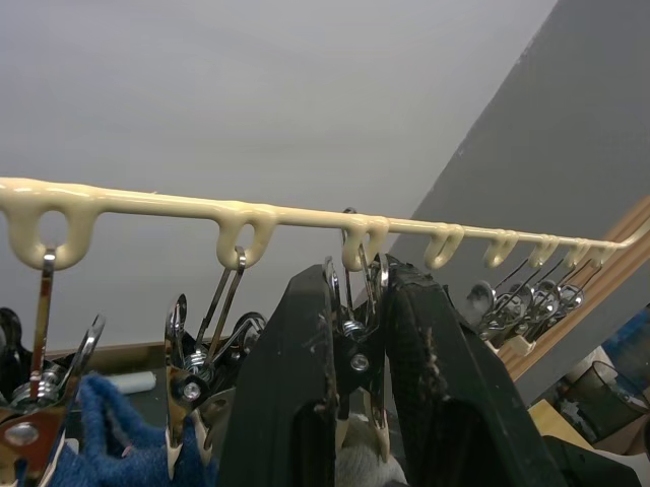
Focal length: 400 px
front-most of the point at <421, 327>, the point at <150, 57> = the point at <421, 327>
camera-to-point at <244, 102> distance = 67.4 cm
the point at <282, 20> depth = 61.5 cm
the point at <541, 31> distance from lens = 85.2 cm
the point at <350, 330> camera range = 9.0 cm
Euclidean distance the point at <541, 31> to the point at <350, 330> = 101.5 cm
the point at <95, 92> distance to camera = 56.6 cm
